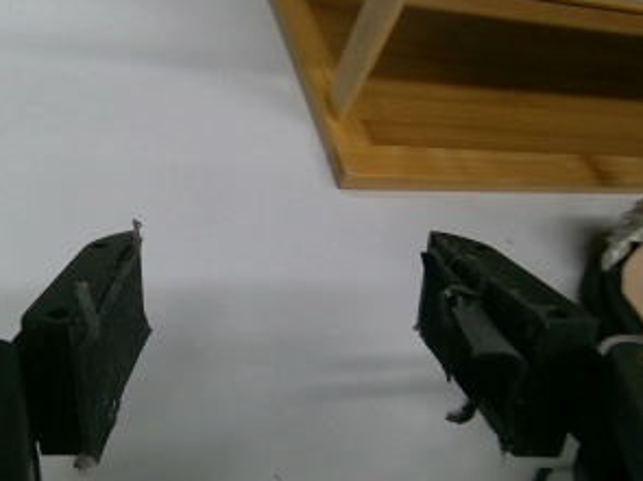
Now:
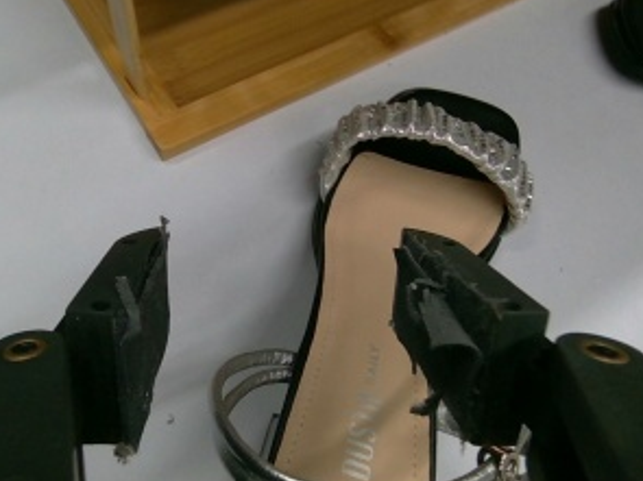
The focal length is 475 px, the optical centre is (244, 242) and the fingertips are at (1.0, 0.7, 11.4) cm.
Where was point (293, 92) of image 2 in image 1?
[493, 181]
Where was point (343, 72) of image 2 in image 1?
[548, 184]
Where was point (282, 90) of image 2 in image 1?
[484, 173]
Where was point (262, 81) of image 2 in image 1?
[465, 157]
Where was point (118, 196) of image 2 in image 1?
[280, 202]
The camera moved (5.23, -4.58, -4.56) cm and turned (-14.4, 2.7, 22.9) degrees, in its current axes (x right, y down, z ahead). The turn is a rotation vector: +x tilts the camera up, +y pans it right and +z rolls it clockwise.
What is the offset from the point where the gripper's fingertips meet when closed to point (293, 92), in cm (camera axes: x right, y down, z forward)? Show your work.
In image 1: (493, 181)
Lens distortion: small
Corrected for the turn = (493, 181) rotated by (14.4, -2.7, -22.9) degrees = (417, -39)
Parallax in y = -39 - 92 = -131 px
Pixels from centre = -39 - 242 = -281 px
Depth = (focal length * move down - pixels from centre * move ahead) / parallax = (475 * (-4.58) - (-281) * (-4.56)) / (-131) = (-2175.5 - 1281.36) / (-131) = -3456.86 / (-131) = 26.4 cm
Right of the camera = (x - centre x) * depth / focal length = (293 - 244) * 26.4 / 475 = 2.7 cm
Down from the camera = (y - centre y) * depth / focal length = (92 - 242) * 26.4 / 475 = -8.3 cm
Offset = (right, down, depth) - fingertips = (2.7, -8.3, 26.4) - (1.0, 0.7, 11.4) = (1.7, -9.0, 15.0) cm
Between the fingers? no
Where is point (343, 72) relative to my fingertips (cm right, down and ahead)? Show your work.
In image 1: (548, 184)
Lens distortion: small
Corrected for the turn = (548, 184) rotated by (14.4, -2.7, -22.9) degrees = (472, -59)
Parallax in y = -59 - 72 = -131 px
Pixels from centre = -59 - 242 = -301 px
Depth = (focal length * move down - pixels from centre * move ahead) / parallax = (475 * (-4.58) - (-301) * (-4.56)) / (-131) = (-2175.5 - 1372.56) / (-131) = -3548.06 / (-131) = 27.1 cm
Right of the camera = (x - centre x) * depth / focal length = (343 - 244) * 27.1 / 475 = 5.6 cm
Down from the camera = (y - centre y) * depth / focal length = (72 - 242) * 27.1 / 475 = -9.7 cm
Offset = (right, down, depth) - fingertips = (5.6, -9.7, 27.1) - (1.0, 0.7, 11.4) = (4.6, -10.4, 15.7) cm
Between the fingers? no
